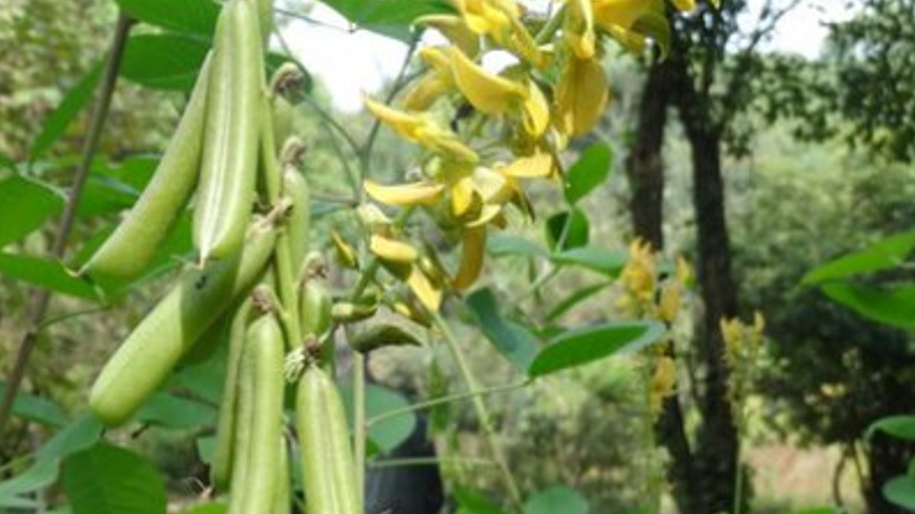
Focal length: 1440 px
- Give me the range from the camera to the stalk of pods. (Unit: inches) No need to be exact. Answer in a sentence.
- The stalk of pods sits about 9 inches away.
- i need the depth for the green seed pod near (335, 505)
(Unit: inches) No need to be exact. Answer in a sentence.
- It's about 8 inches away.
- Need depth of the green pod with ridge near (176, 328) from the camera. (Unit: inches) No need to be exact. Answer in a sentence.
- I'd say 9 inches.
